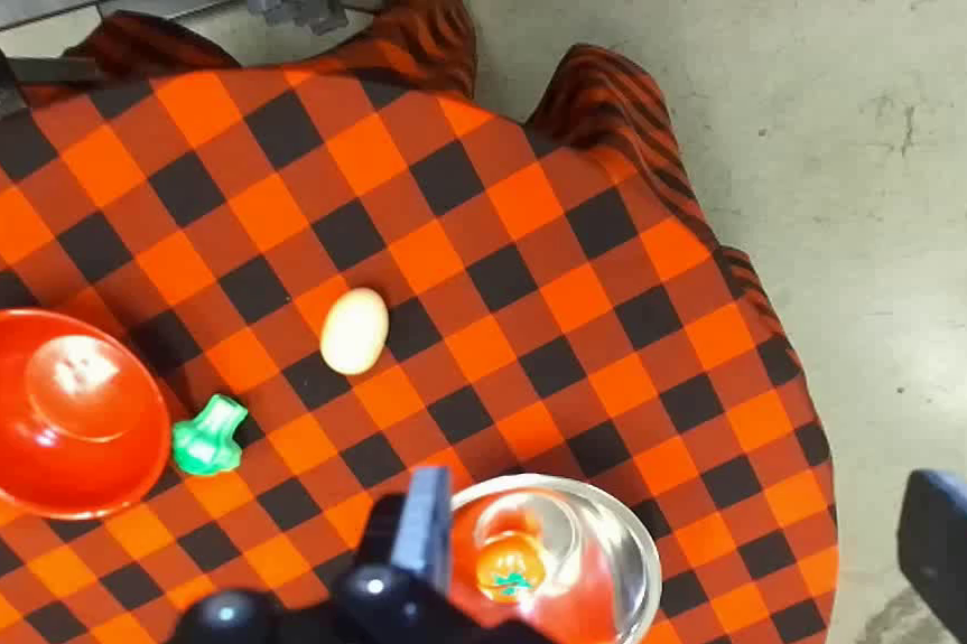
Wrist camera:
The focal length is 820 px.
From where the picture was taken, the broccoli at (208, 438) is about 58.9 centimetres away.
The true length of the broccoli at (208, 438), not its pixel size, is 5.8 centimetres.
